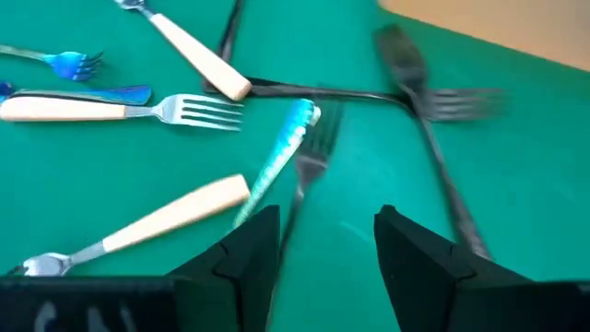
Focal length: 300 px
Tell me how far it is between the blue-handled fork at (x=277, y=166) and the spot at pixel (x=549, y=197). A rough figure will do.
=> 20 centimetres
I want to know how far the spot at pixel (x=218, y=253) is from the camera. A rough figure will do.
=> 7 centimetres
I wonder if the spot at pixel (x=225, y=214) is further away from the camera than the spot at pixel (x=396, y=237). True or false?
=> true
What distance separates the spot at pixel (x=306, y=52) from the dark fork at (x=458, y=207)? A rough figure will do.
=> 17 centimetres
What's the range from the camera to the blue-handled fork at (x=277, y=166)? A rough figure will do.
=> 23 centimetres
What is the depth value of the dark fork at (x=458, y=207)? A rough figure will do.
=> 22 centimetres
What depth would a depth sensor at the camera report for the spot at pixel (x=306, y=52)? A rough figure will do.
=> 25 centimetres
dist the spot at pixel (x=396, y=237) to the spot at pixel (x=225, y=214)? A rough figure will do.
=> 17 centimetres
